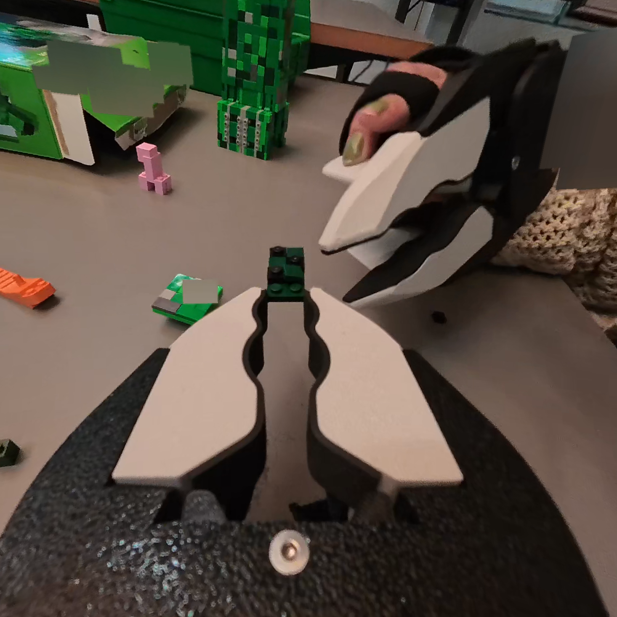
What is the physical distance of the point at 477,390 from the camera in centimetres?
21.8

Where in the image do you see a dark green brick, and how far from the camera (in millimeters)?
(1,452), 132 millimeters

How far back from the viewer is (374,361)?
0.092 meters

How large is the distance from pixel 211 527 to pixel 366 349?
60 millimetres

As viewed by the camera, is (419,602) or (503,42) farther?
(503,42)

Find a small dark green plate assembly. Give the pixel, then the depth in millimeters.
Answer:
(286, 273), 142 millimeters

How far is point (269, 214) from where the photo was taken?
325 mm

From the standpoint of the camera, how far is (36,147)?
316 millimetres

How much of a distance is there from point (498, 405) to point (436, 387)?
0.158 m

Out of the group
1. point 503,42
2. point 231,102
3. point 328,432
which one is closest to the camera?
point 328,432

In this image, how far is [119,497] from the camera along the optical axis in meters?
0.057

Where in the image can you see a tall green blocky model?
[253, 74]

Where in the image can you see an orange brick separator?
(2, 280)

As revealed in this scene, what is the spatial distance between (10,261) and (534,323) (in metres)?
0.388

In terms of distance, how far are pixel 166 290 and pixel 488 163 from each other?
7.48 inches

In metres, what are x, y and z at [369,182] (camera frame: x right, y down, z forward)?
(0.023, -0.049, 0.135)

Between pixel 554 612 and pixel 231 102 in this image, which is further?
pixel 231 102

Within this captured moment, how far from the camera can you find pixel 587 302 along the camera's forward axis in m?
0.328

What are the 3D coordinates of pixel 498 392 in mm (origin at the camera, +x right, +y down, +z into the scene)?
(118, 53, 220)

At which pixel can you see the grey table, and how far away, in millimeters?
(100, 371), 177 millimeters

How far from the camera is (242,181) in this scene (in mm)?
363

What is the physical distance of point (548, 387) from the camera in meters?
0.230
